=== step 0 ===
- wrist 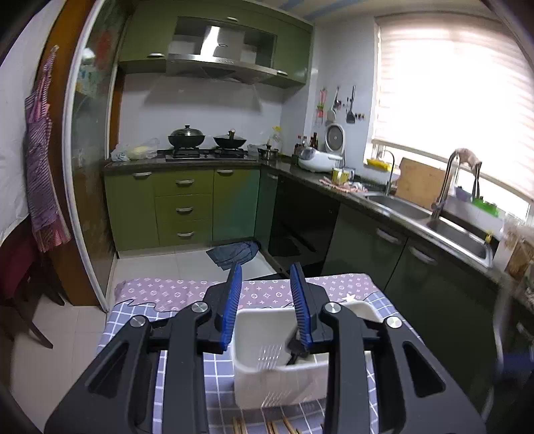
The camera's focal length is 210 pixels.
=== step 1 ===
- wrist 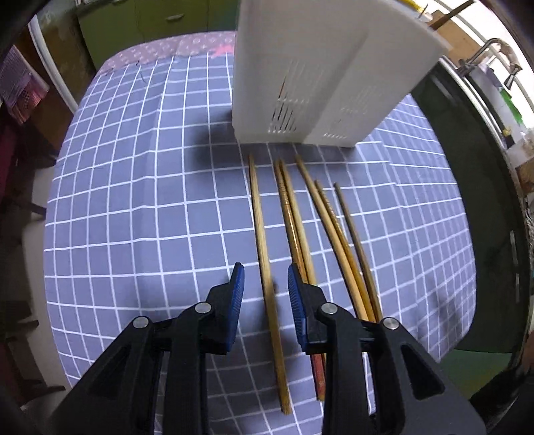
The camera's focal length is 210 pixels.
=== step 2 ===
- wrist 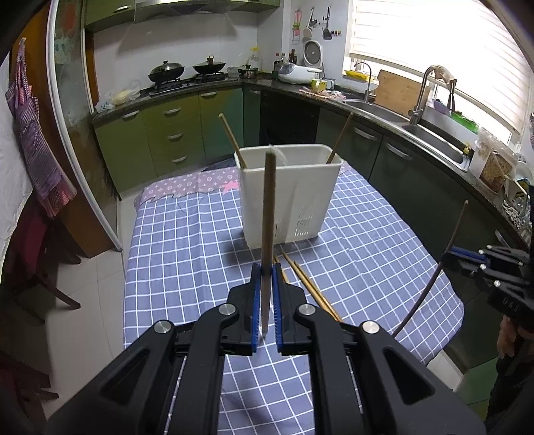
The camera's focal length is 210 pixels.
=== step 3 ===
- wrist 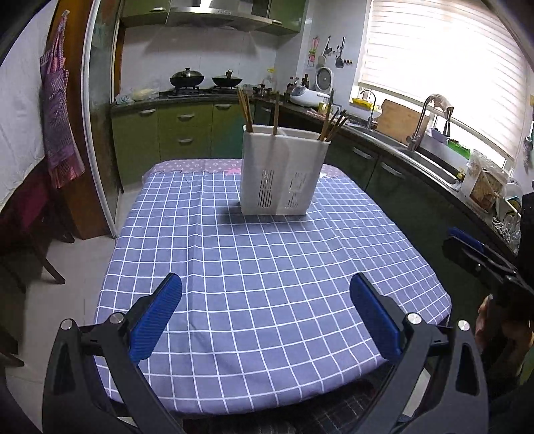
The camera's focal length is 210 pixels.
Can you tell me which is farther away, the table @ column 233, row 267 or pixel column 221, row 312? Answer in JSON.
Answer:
{"estimate": "table @ column 233, row 267"}
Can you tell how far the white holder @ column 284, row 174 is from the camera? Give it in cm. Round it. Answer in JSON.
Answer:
{"estimate_cm": 34}
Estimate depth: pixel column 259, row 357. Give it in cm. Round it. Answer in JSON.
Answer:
{"estimate_cm": 19}
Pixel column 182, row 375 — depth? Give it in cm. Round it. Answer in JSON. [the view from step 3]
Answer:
{"estimate_cm": 16}
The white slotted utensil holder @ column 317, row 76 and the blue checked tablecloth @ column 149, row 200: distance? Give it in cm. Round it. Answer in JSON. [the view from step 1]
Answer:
{"estimate_cm": 16}
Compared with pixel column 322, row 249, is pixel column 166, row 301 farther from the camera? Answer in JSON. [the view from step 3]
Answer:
{"estimate": false}
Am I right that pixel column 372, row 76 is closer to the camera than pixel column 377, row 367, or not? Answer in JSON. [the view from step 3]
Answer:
{"estimate": false}
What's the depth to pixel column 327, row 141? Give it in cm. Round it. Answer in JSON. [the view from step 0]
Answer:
{"estimate_cm": 162}
